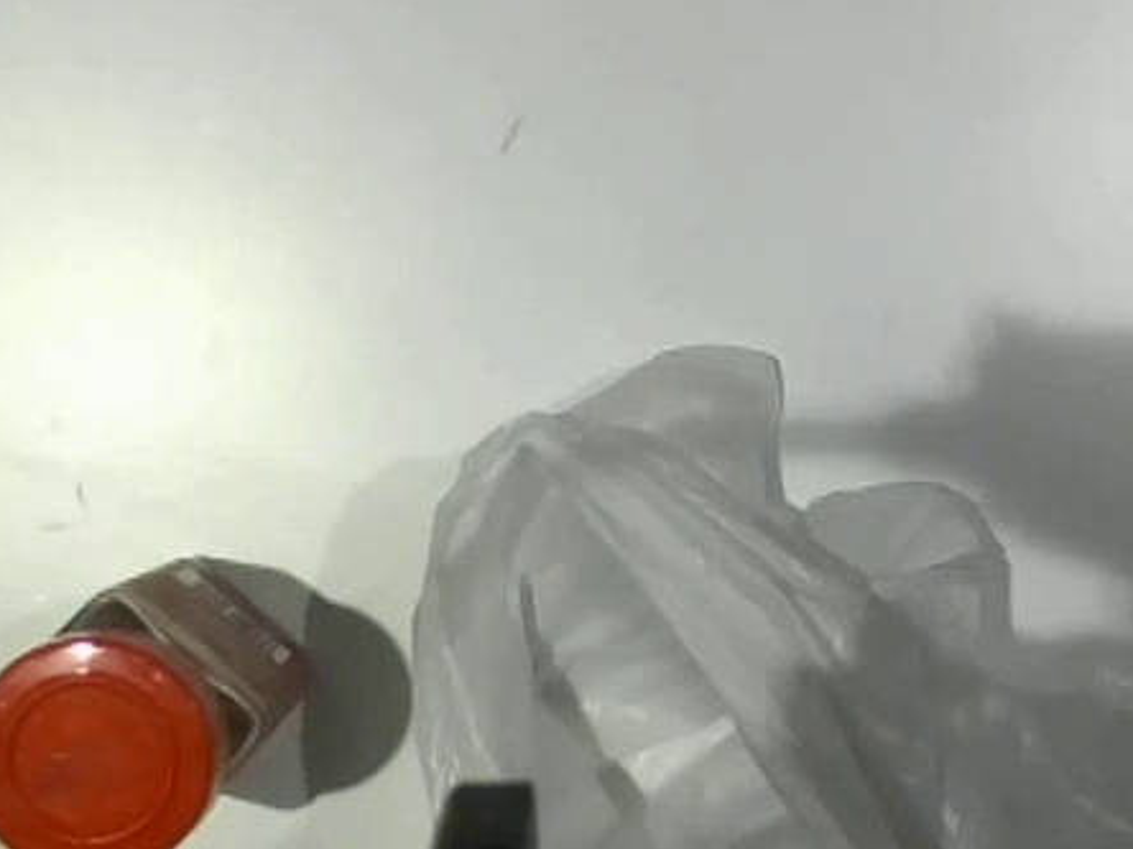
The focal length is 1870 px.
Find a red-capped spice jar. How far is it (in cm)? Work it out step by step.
Location: (133, 707)
Edges: (44, 643), (213, 802)
Size in pixels = √((213 − 44)² + (802 − 643)²) = 232 px
Physical size ≈ 4.1 cm
Distance = focal length × physical size / size in pixels = 1870 × 4.1 / 232 = 33.0 cm
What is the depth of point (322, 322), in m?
0.431
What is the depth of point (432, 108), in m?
0.428
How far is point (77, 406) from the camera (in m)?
0.430
